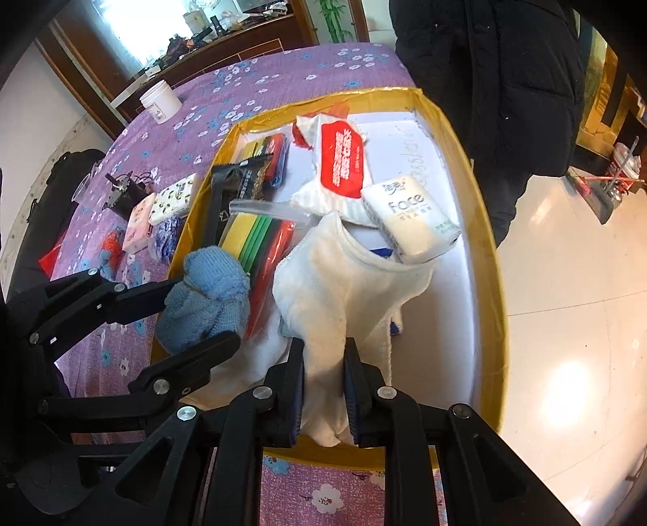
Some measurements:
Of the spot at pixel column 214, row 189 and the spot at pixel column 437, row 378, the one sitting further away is the spot at pixel column 214, row 189.
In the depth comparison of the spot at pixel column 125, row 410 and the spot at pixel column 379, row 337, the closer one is the spot at pixel column 125, row 410.
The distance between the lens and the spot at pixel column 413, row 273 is 11.8 cm.
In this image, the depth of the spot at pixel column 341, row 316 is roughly 11.3 cm.
